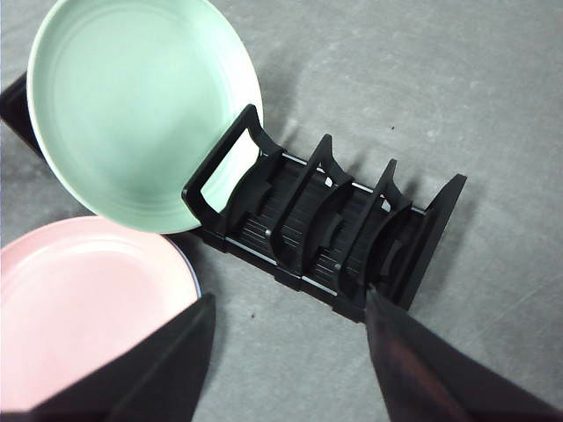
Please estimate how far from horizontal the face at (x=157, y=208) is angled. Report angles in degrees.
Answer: 43
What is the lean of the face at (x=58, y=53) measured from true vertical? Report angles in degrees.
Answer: 2
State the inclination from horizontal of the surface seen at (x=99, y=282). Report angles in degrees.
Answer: 1
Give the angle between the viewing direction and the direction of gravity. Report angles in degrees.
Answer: 28
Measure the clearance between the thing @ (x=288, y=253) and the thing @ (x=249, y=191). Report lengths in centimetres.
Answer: 3.8
